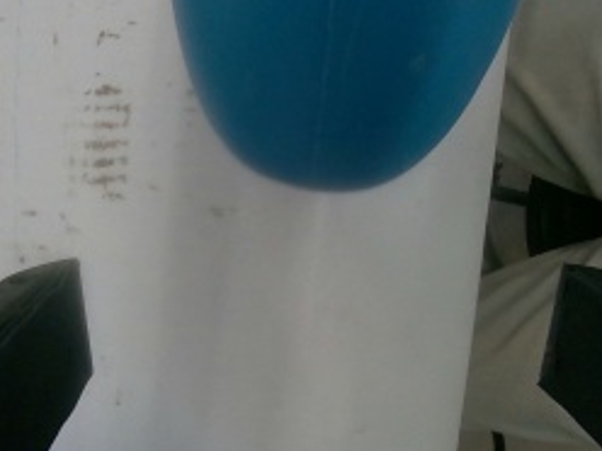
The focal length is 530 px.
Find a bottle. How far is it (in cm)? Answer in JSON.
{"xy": [348, 73], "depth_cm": 6.9}
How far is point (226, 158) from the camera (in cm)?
32.8
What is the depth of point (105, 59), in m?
0.330
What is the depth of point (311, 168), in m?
0.085
